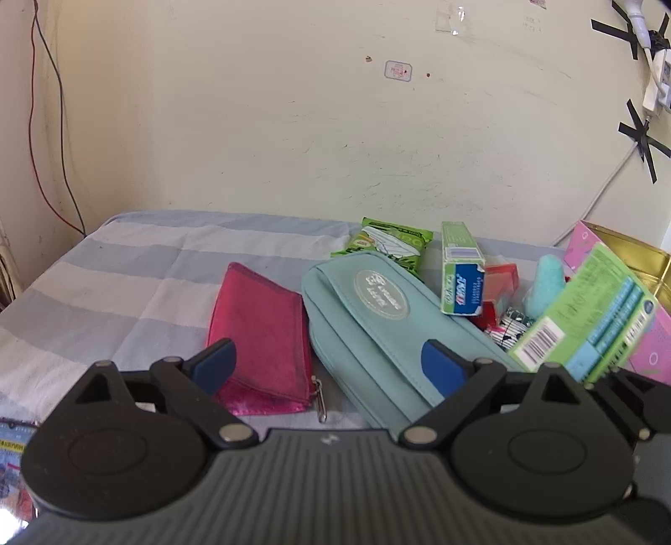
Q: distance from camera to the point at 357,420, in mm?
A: 177
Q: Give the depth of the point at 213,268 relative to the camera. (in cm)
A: 30.4
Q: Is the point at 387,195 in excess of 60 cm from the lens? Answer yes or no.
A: No.
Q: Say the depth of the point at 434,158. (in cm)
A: 38.6
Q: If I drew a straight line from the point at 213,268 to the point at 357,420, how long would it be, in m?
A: 0.208
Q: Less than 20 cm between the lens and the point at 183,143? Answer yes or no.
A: No.
